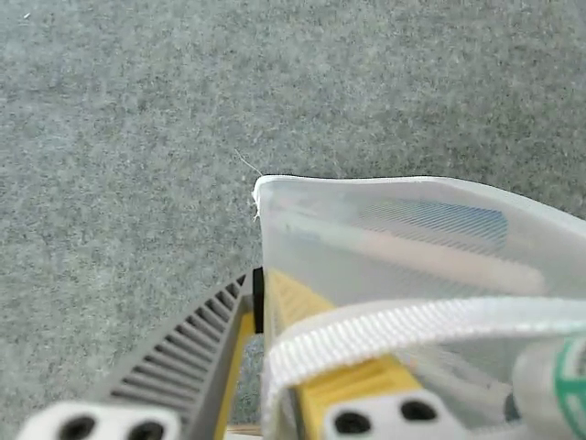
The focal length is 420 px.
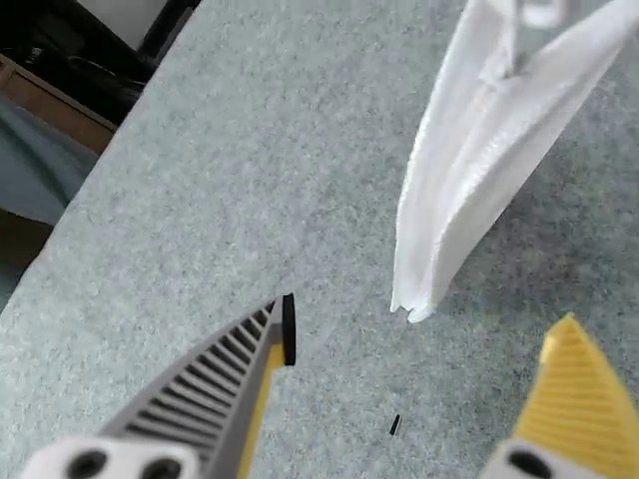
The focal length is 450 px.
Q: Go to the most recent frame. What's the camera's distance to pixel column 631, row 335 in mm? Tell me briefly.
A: Pixel column 631, row 335 sits about 254 mm away.
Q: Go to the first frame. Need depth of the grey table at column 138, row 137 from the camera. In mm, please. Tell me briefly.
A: Roughly 273 mm from the viewpoint.
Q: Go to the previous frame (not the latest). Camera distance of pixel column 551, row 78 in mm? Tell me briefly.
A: Roughly 302 mm from the viewpoint.
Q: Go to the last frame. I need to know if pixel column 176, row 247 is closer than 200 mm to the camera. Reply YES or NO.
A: NO
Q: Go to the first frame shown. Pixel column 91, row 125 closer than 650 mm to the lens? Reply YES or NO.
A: YES
